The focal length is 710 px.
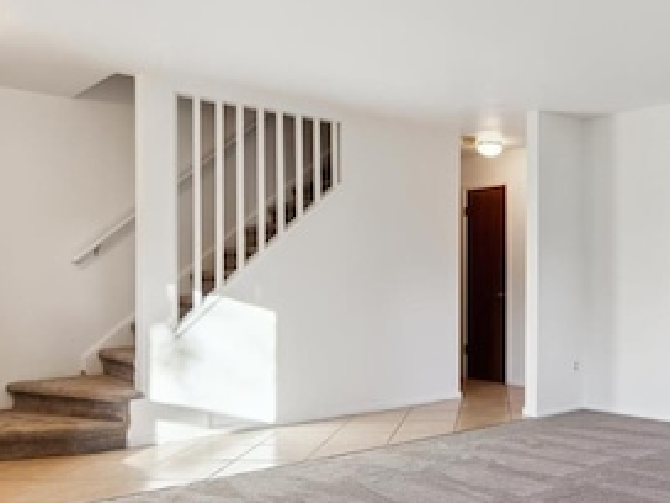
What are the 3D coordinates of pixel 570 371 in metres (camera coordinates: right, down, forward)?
(2.02, 1.03, 5.75)

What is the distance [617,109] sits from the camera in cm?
560

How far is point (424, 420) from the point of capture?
18.3ft

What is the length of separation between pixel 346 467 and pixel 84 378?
2.53 m

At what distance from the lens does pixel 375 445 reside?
475 centimetres

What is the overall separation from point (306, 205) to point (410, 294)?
4.02ft

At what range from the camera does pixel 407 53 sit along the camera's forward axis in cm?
444

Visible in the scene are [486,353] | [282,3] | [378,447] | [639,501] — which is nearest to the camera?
[639,501]

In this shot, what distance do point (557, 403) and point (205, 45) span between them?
3.74 metres

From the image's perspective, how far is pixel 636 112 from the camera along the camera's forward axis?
5588 millimetres

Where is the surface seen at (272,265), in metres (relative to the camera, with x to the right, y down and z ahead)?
(-0.44, 0.12, 5.68)

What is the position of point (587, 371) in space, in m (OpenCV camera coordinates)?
(2.20, 1.04, 5.79)

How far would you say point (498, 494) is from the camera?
3.43 metres

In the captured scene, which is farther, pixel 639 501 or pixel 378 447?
pixel 378 447

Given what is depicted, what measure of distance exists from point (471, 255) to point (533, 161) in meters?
2.50

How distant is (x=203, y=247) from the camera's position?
612 centimetres

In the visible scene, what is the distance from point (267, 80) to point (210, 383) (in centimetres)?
220

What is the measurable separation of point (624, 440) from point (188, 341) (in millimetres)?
3135

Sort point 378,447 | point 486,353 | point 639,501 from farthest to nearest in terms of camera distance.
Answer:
point 486,353
point 378,447
point 639,501

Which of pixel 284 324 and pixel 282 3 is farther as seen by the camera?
pixel 284 324

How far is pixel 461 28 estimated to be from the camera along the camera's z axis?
3943 millimetres

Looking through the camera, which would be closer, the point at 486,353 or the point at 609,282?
the point at 609,282

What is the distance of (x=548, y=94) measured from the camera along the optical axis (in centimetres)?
523
